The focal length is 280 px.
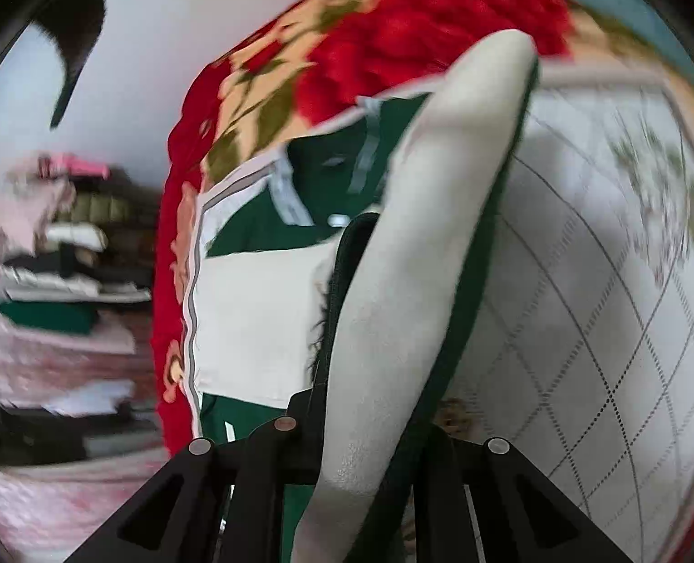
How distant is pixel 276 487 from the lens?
0.05m

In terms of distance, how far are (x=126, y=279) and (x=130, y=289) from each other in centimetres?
7.8

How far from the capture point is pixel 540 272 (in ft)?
0.67

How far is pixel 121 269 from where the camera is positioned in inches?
46.59

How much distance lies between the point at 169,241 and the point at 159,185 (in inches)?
35.04

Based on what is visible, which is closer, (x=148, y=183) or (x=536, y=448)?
(x=536, y=448)

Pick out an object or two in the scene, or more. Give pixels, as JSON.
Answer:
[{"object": "white quilted cover", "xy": [599, 308]}]

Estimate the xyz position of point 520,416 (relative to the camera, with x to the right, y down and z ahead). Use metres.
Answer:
(0.156, 0.119, 0.193)

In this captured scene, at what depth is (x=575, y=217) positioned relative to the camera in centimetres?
18.6

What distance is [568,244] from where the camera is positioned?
0.623 ft

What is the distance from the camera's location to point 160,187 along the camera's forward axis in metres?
1.33

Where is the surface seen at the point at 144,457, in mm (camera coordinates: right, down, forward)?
(-1640, 1364, 1438)

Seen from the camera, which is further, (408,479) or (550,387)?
(550,387)

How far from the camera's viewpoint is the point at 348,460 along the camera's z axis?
6.4cm

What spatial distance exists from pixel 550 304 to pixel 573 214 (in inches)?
3.48

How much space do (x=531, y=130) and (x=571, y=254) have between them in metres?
0.13

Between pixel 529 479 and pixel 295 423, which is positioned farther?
pixel 295 423

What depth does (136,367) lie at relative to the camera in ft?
4.40
